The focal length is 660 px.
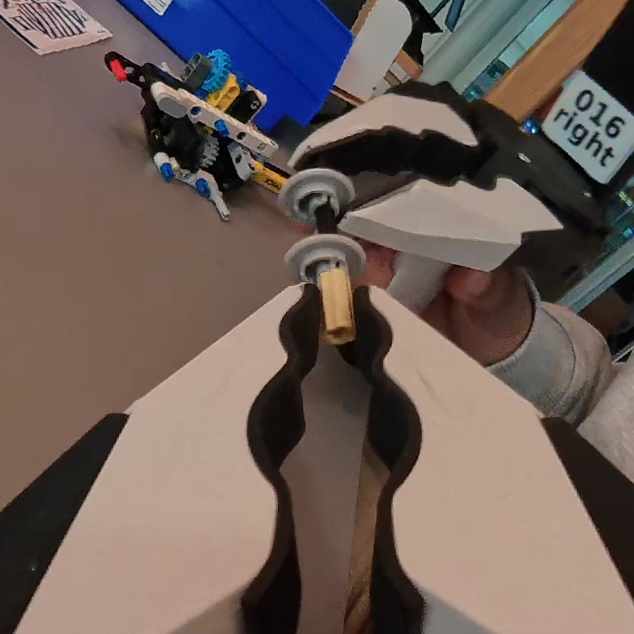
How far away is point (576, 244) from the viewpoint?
0.230 meters

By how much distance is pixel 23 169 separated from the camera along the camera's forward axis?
0.867 ft

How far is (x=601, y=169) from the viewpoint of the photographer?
0.275 meters

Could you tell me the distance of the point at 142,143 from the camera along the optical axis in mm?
363

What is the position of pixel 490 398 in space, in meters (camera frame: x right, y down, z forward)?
(0.026, 0.013, 0.097)

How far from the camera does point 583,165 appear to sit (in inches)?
11.03

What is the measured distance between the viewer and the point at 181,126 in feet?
1.150

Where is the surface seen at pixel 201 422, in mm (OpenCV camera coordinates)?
(-16, 15, 94)

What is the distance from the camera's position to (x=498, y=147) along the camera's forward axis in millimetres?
250

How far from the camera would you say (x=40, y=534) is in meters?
0.077

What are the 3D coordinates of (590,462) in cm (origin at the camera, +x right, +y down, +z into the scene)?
(3.7, 2.0, 8.5)

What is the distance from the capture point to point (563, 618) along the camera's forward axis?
6.5cm
